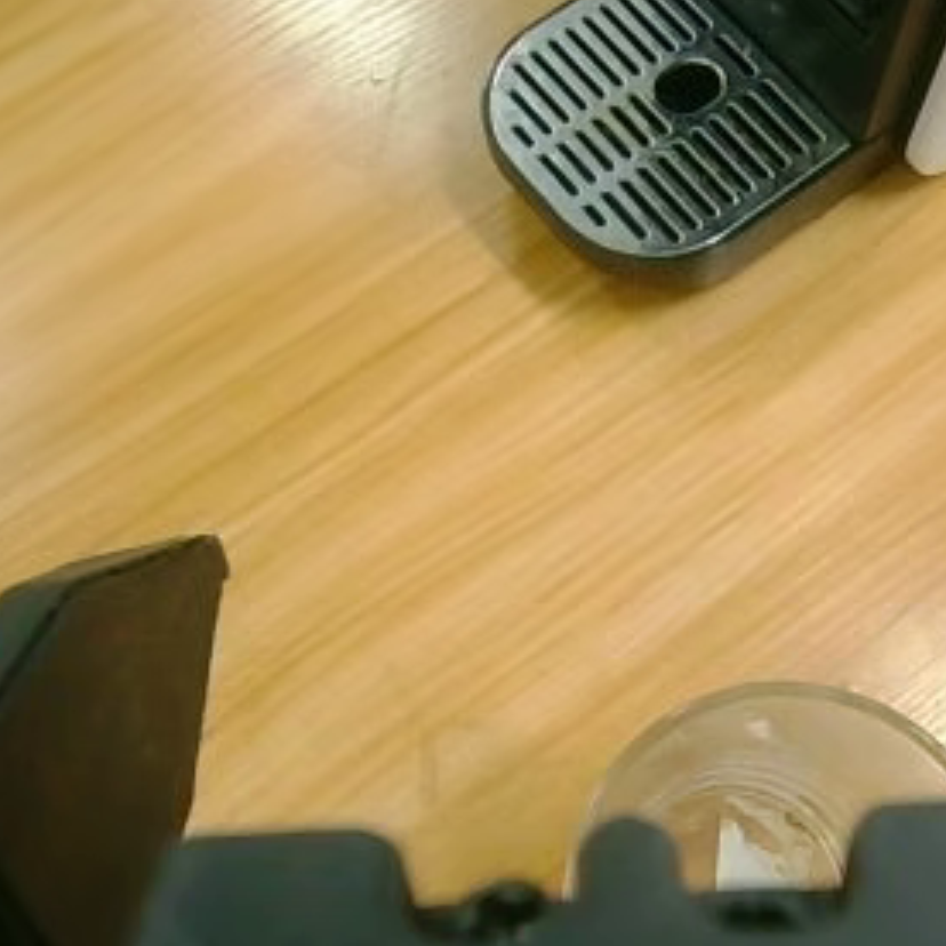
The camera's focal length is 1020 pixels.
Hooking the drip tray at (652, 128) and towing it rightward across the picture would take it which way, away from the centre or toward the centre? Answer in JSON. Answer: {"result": "away from the centre"}
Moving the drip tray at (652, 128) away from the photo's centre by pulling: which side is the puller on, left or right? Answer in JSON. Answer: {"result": "right"}
